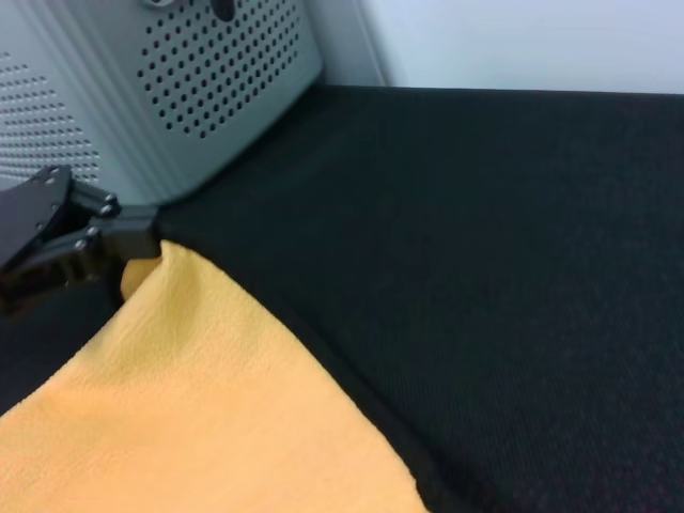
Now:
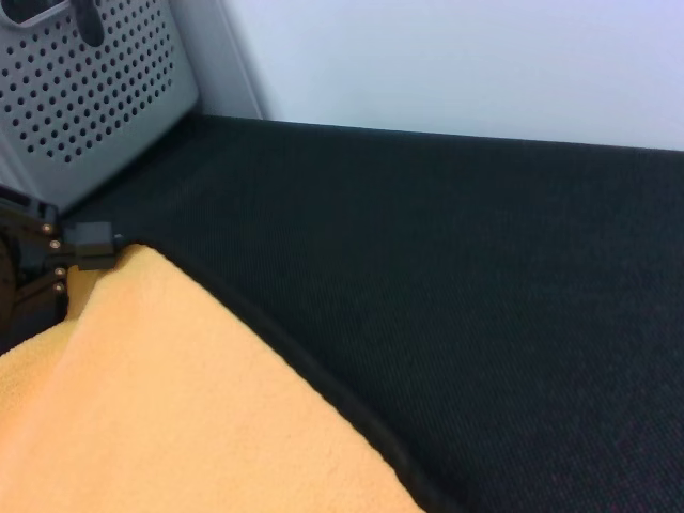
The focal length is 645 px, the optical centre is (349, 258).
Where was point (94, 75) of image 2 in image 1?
[225, 50]
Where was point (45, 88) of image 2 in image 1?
[181, 65]
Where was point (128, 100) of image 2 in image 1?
[257, 74]
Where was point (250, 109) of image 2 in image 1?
[372, 76]
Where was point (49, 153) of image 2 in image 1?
[186, 129]
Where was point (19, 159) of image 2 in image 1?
[159, 137]
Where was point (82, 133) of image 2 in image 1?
[216, 108]
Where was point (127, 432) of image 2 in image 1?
[272, 401]
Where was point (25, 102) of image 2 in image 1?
[163, 80]
